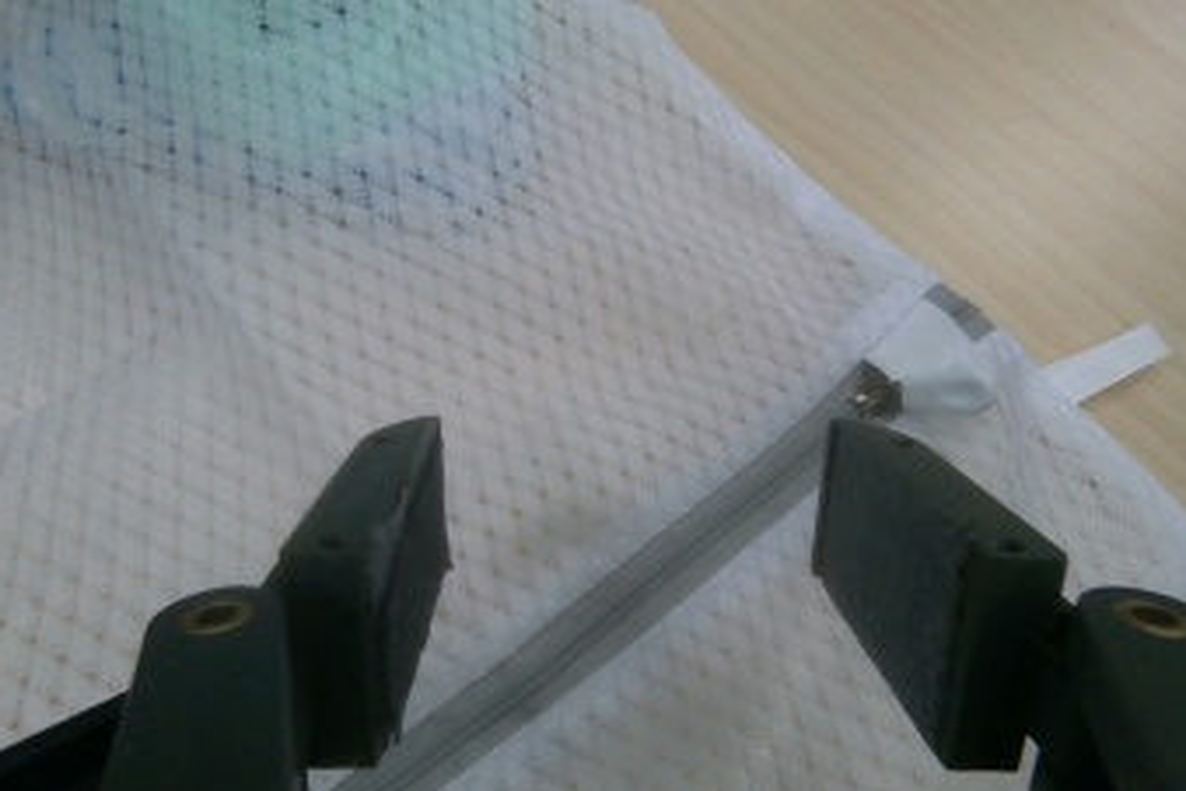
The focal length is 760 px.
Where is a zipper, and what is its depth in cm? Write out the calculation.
Position in the image: (617, 610)
Endpoints: (592, 589), (631, 638)
Span in the image = √((631 - 592)² + (638 - 589)²) = 63 px
True span ≈ 1.3 cm
Depth = focal length × true span / span in the image = 760 × 1.3 / 63 = 15.7 cm
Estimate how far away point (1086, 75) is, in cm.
24.1
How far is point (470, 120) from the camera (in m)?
0.20
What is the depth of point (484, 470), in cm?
17.0
